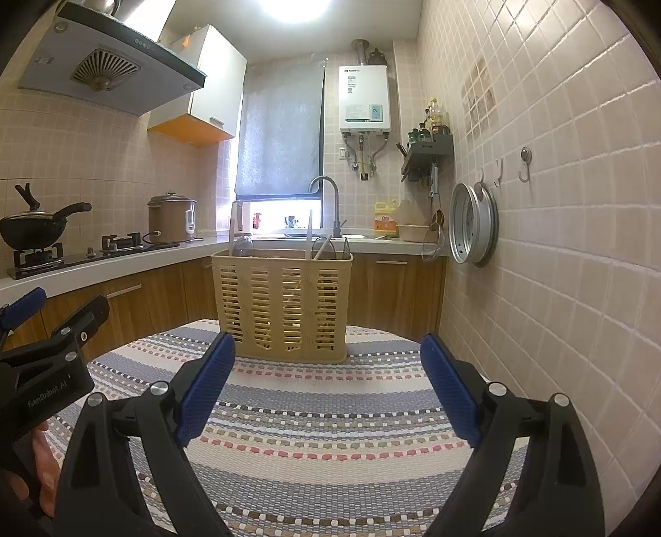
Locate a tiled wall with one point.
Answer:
[560, 248]

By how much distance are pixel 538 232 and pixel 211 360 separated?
573mm

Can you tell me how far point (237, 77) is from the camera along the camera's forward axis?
1339 mm

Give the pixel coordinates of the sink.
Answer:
(355, 237)

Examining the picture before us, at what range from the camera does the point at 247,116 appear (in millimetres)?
1727

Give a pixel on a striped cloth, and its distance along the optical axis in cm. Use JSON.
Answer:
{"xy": [326, 432], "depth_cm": 21.4}

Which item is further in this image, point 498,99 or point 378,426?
point 498,99

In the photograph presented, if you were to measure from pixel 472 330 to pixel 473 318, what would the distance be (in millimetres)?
41

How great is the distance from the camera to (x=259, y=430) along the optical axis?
208 mm

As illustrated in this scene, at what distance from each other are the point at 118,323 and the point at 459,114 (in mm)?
1393

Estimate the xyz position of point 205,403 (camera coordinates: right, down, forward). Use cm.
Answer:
(-4.5, 4.8, 7.5)

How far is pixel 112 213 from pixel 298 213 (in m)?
1.27

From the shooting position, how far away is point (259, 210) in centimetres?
187.8

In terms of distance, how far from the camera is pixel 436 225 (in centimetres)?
103.4

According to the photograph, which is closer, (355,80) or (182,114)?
(182,114)

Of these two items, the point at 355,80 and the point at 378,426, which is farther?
the point at 355,80

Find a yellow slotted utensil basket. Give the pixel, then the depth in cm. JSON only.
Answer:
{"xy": [283, 307], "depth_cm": 32.2}

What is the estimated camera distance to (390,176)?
163.0cm

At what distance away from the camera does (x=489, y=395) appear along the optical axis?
0.06 meters

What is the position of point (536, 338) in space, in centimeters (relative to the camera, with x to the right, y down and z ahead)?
(41.4, 14.0, 37.8)

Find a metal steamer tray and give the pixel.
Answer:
[473, 223]

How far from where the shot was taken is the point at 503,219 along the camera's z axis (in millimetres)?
557
